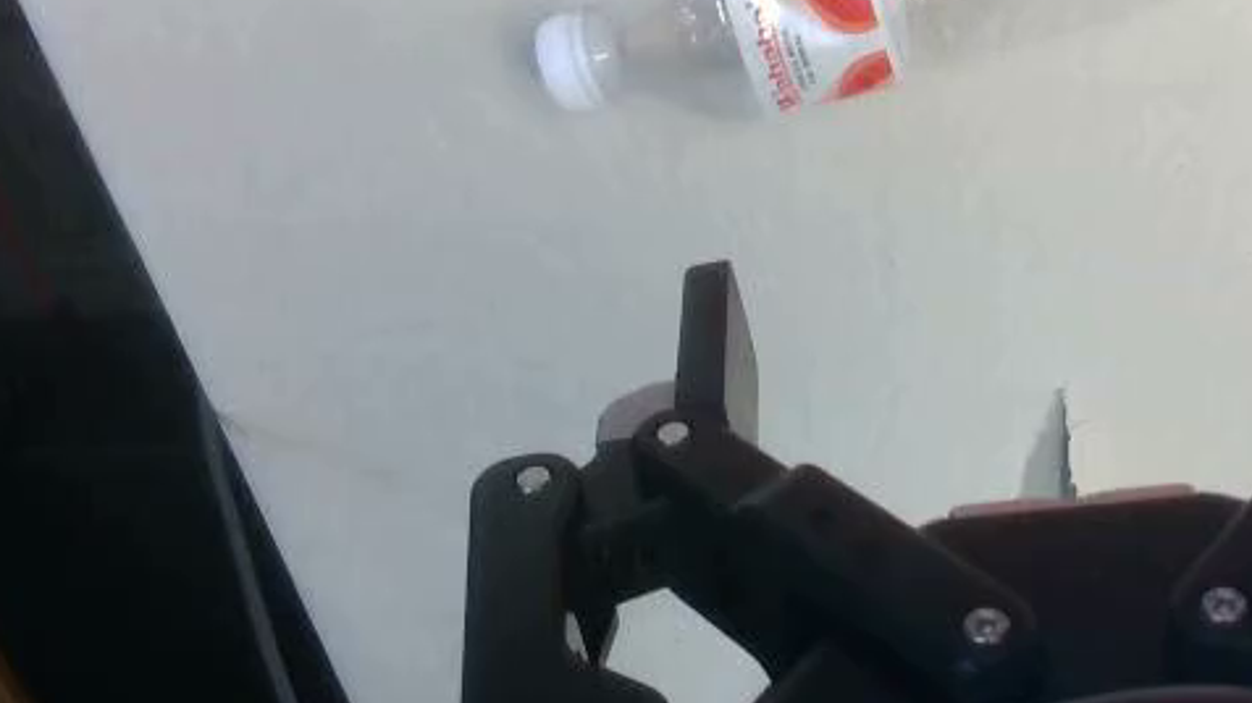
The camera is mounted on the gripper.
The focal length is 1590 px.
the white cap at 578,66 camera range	54 cm
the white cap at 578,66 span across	3 cm
